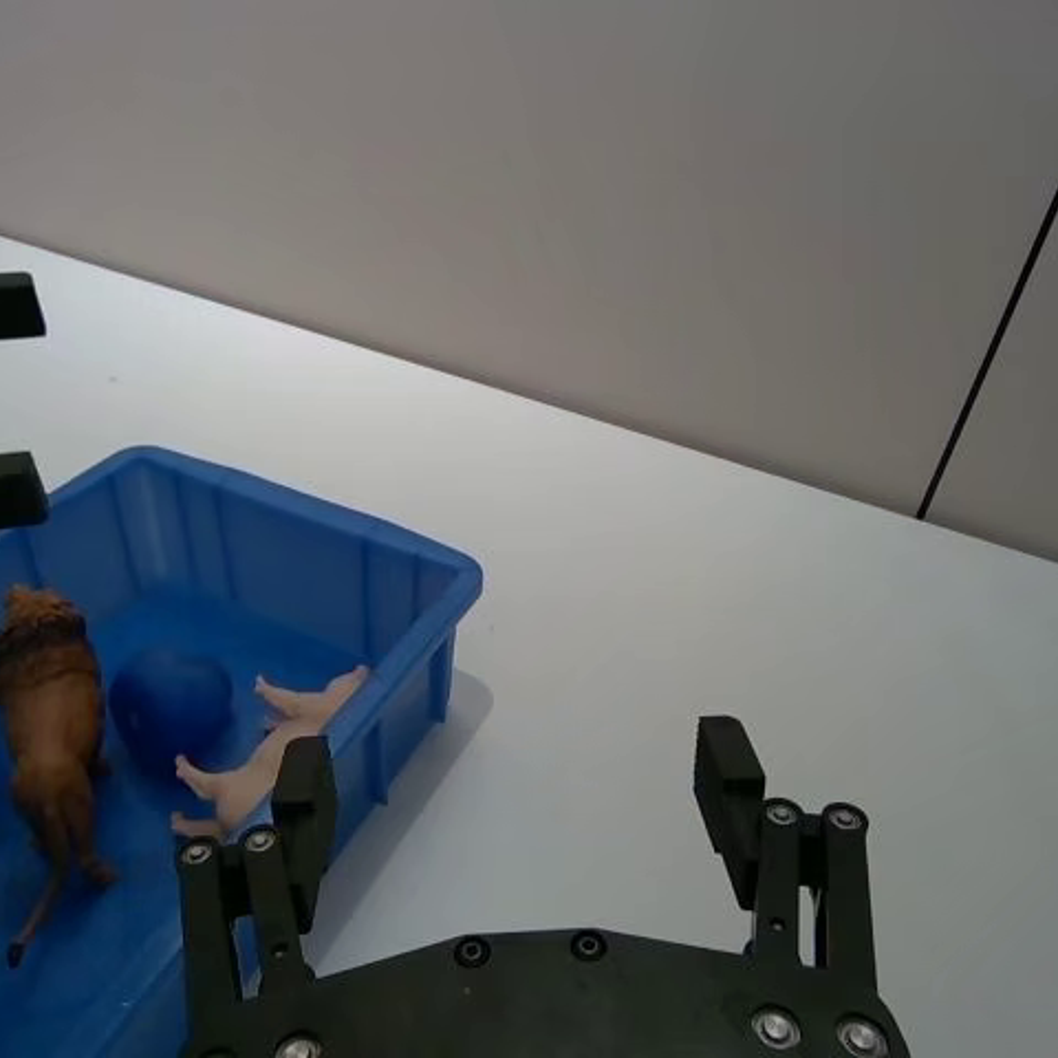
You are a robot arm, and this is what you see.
I'm curious how wide the small blue ball is. (Unit: centimetres) A rough figure will do. Tell me briefly. -> Looks like 4 cm.
